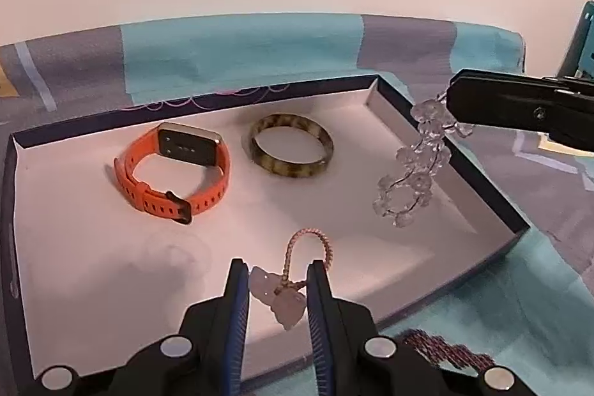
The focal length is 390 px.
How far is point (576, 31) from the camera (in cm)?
66.8
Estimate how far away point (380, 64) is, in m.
0.442
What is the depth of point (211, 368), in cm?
7.4
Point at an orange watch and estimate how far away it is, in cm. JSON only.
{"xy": [184, 144], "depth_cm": 24.8}
